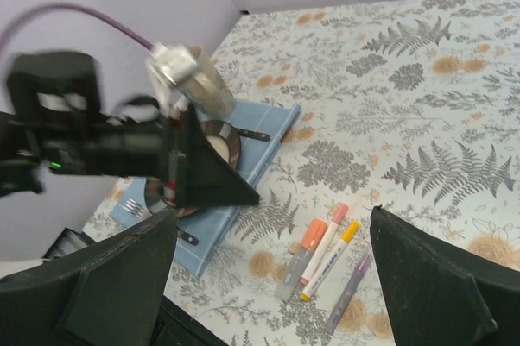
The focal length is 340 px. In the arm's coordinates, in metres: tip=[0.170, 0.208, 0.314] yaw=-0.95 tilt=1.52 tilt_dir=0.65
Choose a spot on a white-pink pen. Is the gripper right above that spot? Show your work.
White-pink pen: at (339, 217)
Going straight down, the gripper lands at: (400, 341)
Error right in the picture ≈ -0.050 m
Error up in the picture ≈ 0.162 m
Picture right, in the arm's axes = (cos(yaw), sin(yaw)) = (cos(-0.95), sin(-0.95)) = (0.582, -0.813)
Picture up, in the arm's axes = (-sin(yaw), cos(yaw)) = (0.813, 0.582)
Move = error right × picture right + error up × picture up = -0.050 × (0.582, -0.813) + 0.162 × (0.813, 0.582) = (0.103, 0.135) m
Goal = tip + move = (0.170, 0.208) + (0.103, 0.135) = (0.273, 0.343) m
Distance to move = √(0.103² + 0.135²) = 0.170 m
Lined up (within 0.02 m)? 0.170 ≥ 0.02, so no
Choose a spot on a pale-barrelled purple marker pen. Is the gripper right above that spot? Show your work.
Pale-barrelled purple marker pen: at (365, 261)
Going straight down, the gripper lands at: (400, 341)
Error right in the picture ≈ -0.023 m
Error up in the picture ≈ 0.094 m
Picture right, in the arm's axes = (cos(yaw), sin(yaw)) = (cos(-0.95), sin(-0.95)) = (0.582, -0.813)
Picture up, in the arm's axes = (-sin(yaw), cos(yaw)) = (0.813, 0.582)
Move = error right × picture right + error up × picture up = -0.023 × (0.582, -0.813) + 0.094 × (0.813, 0.582) = (0.063, 0.073) m
Goal = tip + move = (0.170, 0.208) + (0.063, 0.073) = (0.233, 0.281) m
Distance to move = √(0.063² + 0.073²) = 0.096 m
Lined up (within 0.02 m)? 0.096 ≥ 0.02, so no
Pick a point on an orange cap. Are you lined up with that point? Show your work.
Orange cap: at (317, 228)
Going straight down, the gripper lands at: (400, 341)
Error right in the picture ≈ -0.080 m
Error up in the picture ≈ 0.148 m
Picture right, in the arm's axes = (cos(yaw), sin(yaw)) = (cos(-0.95), sin(-0.95)) = (0.582, -0.813)
Picture up, in the arm's axes = (-sin(yaw), cos(yaw)) = (0.813, 0.582)
Move = error right × picture right + error up × picture up = -0.080 × (0.582, -0.813) + 0.148 × (0.813, 0.582) = (0.074, 0.151) m
Goal = tip + move = (0.170, 0.208) + (0.074, 0.151) = (0.244, 0.359) m
Distance to move = √(0.074² + 0.151²) = 0.168 m
Lined up (within 0.02 m)? 0.168 ≥ 0.02, so no
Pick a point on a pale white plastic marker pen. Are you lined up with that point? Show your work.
Pale white plastic marker pen: at (325, 268)
Going straight down, the gripper lands at: (400, 341)
Error right in the picture ≈ -0.076 m
Error up in the picture ≈ 0.093 m
Picture right, in the arm's axes = (cos(yaw), sin(yaw)) = (cos(-0.95), sin(-0.95)) = (0.582, -0.813)
Picture up, in the arm's axes = (-sin(yaw), cos(yaw)) = (0.813, 0.582)
Move = error right × picture right + error up × picture up = -0.076 × (0.582, -0.813) + 0.093 × (0.813, 0.582) = (0.031, 0.116) m
Goal = tip + move = (0.170, 0.208) + (0.031, 0.116) = (0.201, 0.324) m
Distance to move = √(0.031² + 0.116²) = 0.120 m
Lined up (within 0.02 m)? 0.120 ≥ 0.02, so no
